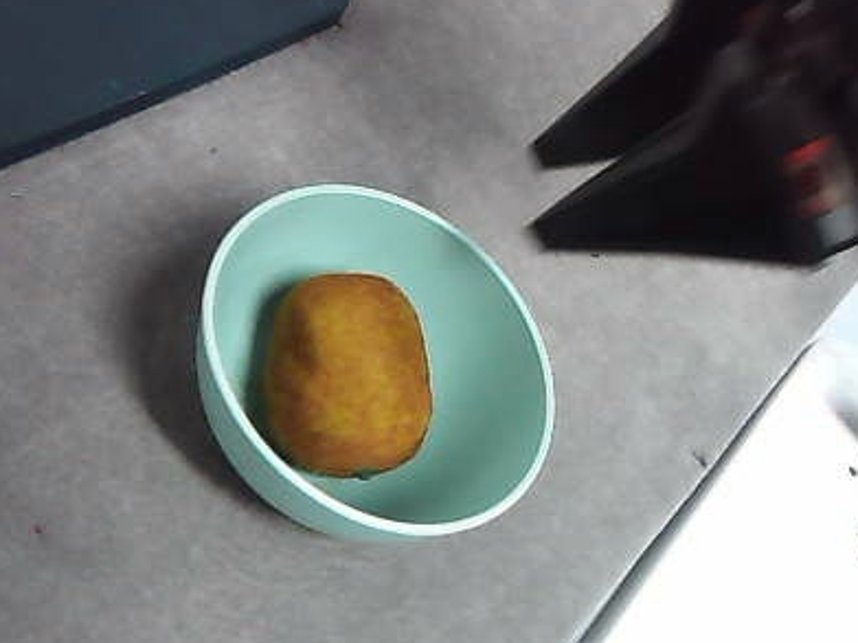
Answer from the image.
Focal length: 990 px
For this image, determine the depth of the bowl near [494, 376]. No need to be exact. Answer: 14 in.
i wonder if the golden oval fruit near [347, 371] is wider than 3.2 in
Yes or no? Answer: No.
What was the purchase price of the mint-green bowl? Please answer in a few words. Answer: The photo cannot show its price.
How far does the golden oval fruit near [347, 371] lie from the point of view of this shot? No need to be exact. Answer: 12 in.
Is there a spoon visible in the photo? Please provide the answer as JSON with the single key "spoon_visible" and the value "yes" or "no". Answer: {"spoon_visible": "no"}
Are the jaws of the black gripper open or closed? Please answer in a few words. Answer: The jaws are open.
